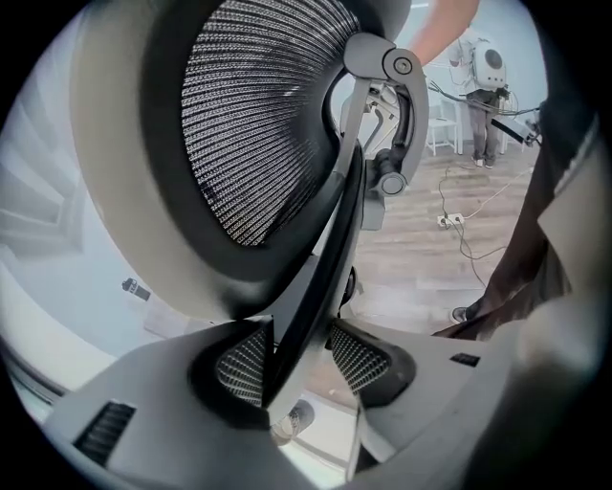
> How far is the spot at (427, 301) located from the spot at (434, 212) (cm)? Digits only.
79.4
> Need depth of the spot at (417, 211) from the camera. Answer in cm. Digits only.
111.6
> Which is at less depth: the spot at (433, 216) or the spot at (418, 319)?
spot at (418, 319)
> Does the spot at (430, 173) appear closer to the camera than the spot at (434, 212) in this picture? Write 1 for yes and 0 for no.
0
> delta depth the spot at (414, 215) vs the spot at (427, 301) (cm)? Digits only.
38.3
